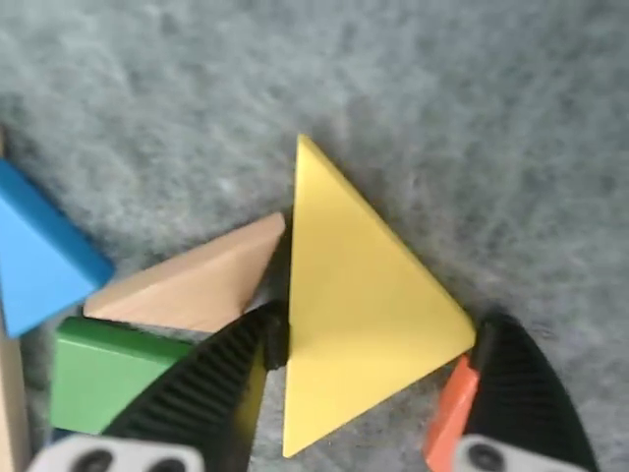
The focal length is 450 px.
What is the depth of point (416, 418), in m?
0.128
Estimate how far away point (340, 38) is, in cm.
8.4
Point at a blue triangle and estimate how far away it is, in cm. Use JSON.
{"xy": [51, 269], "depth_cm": 10.2}
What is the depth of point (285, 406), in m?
0.121
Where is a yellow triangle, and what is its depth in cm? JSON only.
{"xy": [374, 324], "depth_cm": 10.6}
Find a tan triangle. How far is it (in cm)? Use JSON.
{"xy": [200, 289], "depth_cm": 10.3}
